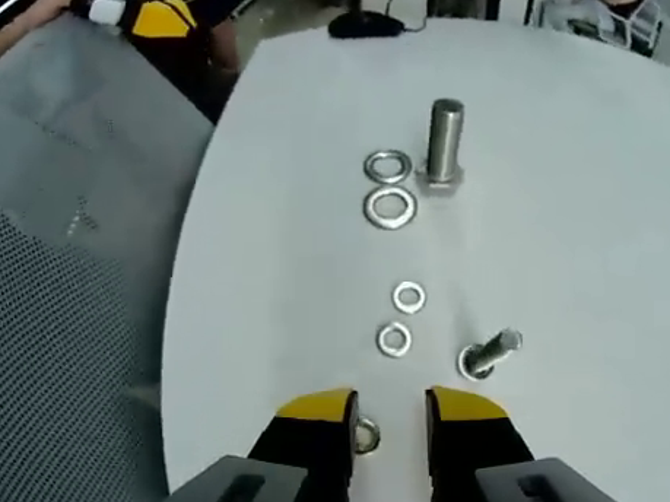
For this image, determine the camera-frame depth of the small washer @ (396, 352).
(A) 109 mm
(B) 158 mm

(B)

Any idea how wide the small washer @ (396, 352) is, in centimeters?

1.9 cm

